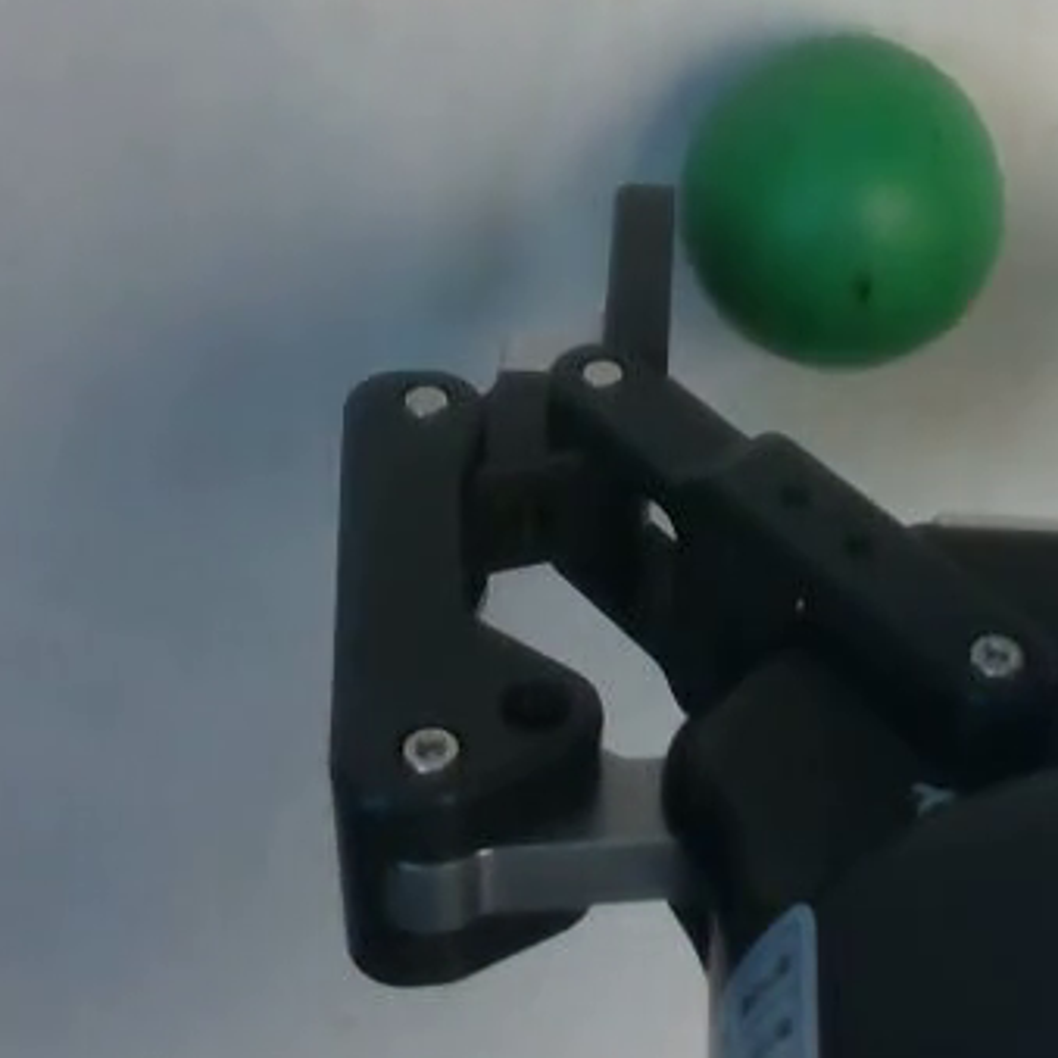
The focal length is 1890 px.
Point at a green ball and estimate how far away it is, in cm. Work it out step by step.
Pixel: (841, 198)
Opposite edges: (841, 35), (841, 363)
Span in pixels = 363 - 35 = 328 px
Real span: about 4.4 cm
Distance from the camera = focal length * real span / span in pixels = 1890 * 4.4 / 328 = 25.4 cm
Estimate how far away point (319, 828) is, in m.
0.357
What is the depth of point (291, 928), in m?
0.374
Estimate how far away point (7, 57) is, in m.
0.257
